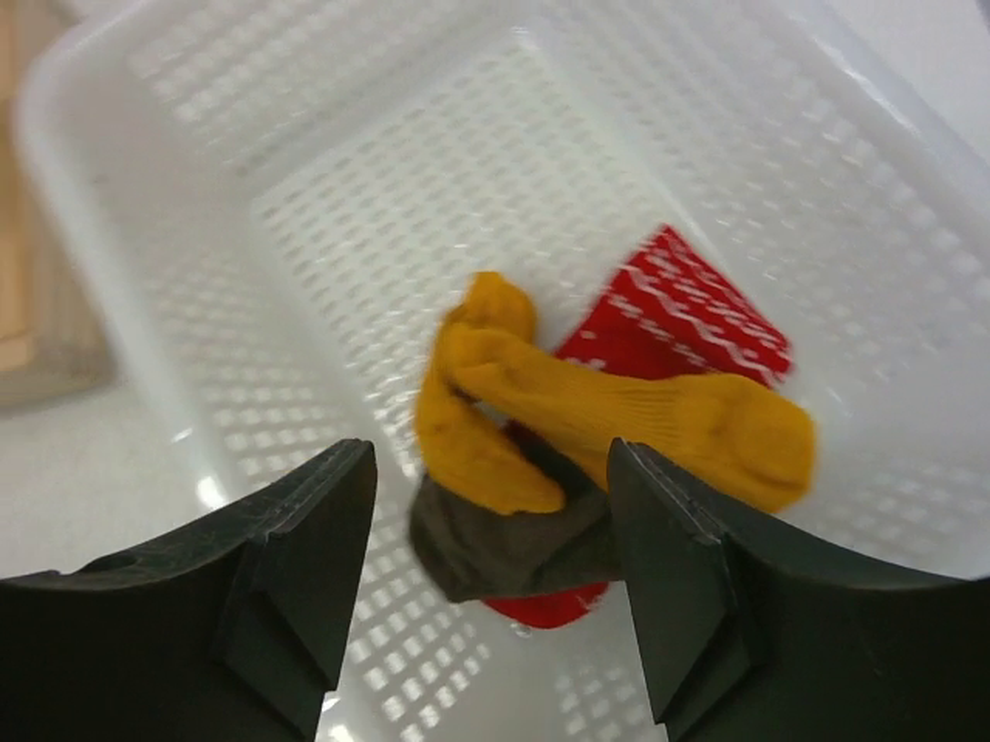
[request] Where should a robot be, left or right of the red patterned sock at (669, 317), to pull it away from the side edge of the picture it's nearest?
A. left B. right
[reply] A.
[request] Moving sideways, through which edge could the mustard sock at (720, 425) leave the frame after the shorter trip: right or left?
A. left B. right
[reply] B.
[request] From the camera's view, to sweep the mustard sock at (720, 425) away from the gripper, do you sweep to the right?
A. no B. yes
[reply] B.
